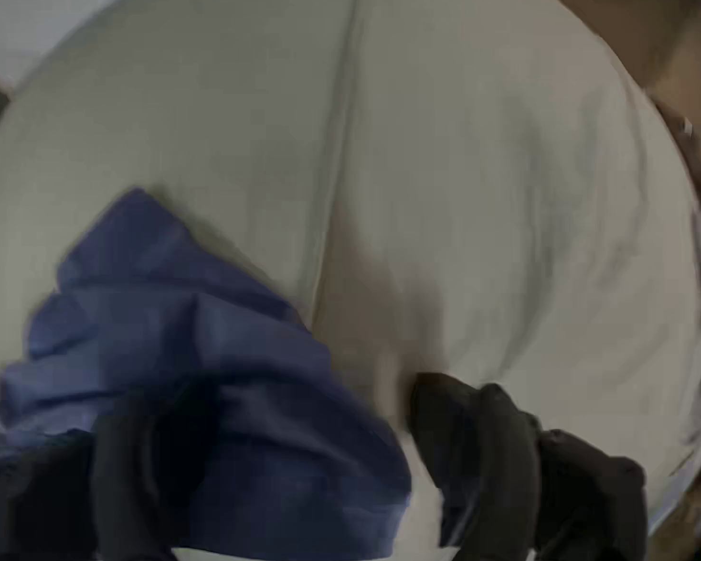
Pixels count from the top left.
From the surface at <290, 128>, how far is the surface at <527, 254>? The estimated distance from the surface at <527, 254> to the surface at <290, 128> is 112 mm.
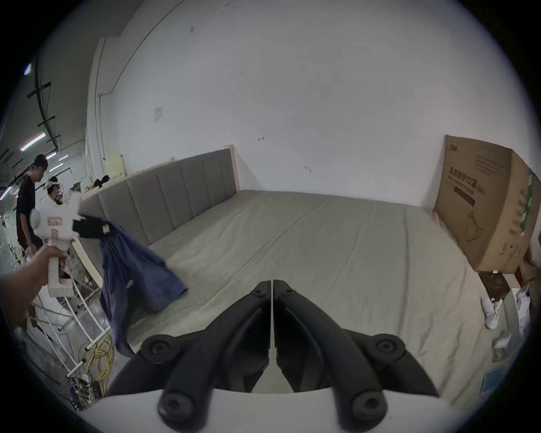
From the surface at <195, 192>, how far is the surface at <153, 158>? The estimated distance from the surface at <153, 158> to the surface at <195, 192> is 1606 mm.
